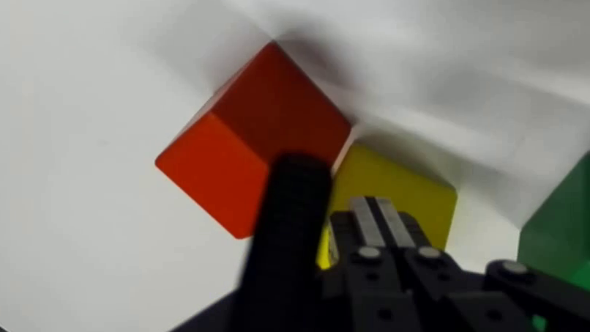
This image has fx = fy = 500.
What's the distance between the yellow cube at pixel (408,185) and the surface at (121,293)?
0.334 metres.
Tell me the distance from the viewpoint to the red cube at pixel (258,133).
0.181 metres.
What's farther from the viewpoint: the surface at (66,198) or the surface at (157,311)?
The surface at (157,311).
